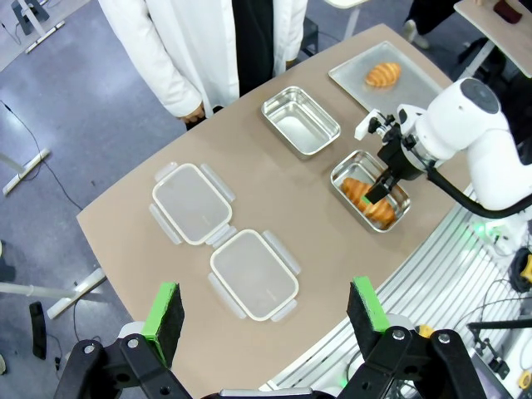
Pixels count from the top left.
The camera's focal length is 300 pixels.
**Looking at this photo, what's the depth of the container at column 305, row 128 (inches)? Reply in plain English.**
Relative to the camera, the container at column 305, row 128 sits at a depth of 29.9 inches.

